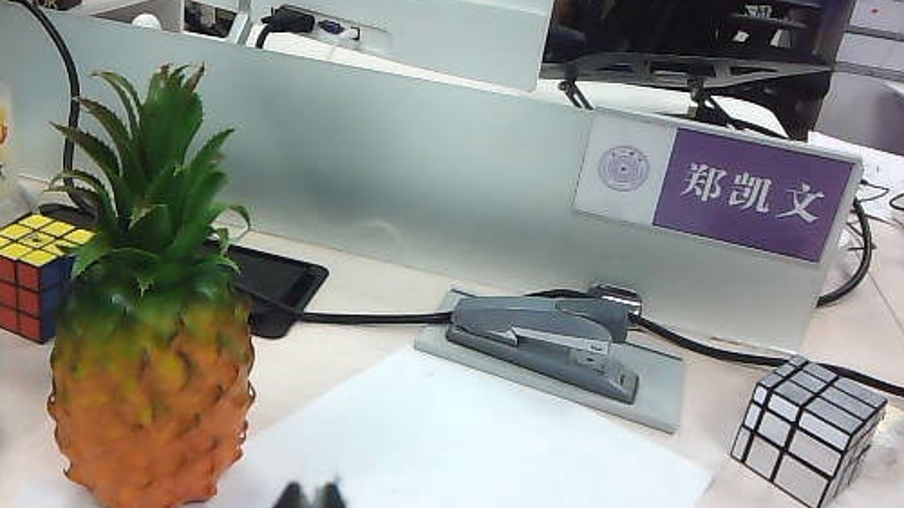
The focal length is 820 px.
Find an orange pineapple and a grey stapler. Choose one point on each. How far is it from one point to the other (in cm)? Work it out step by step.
Orange pineapple: at (152, 395), depth ≈ 38.3 cm
Grey stapler: at (559, 338), depth ≈ 56.0 cm
Difference across the image ≈ 22.7 cm
Depth difference = 56.0 - 38.3 = 17.7 cm
Total distance = √(difference across the image² + depth difference²) = √(22.7² + 17.7²) = 28.8 cm
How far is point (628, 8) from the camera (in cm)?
159.1
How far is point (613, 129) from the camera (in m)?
0.60
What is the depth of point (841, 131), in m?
3.55
